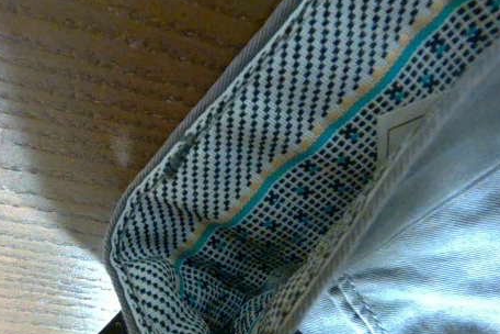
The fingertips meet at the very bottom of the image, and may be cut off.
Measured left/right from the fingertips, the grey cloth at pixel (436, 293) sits 6.3 centimetres to the right.
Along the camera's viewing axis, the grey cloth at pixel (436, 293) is 9.2 centimetres out.
